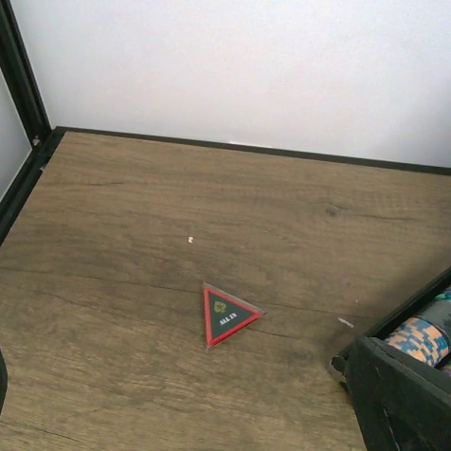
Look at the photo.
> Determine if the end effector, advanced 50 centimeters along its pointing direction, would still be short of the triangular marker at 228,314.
No
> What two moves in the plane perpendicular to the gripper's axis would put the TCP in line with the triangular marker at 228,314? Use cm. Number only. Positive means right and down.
5.3, 16.1
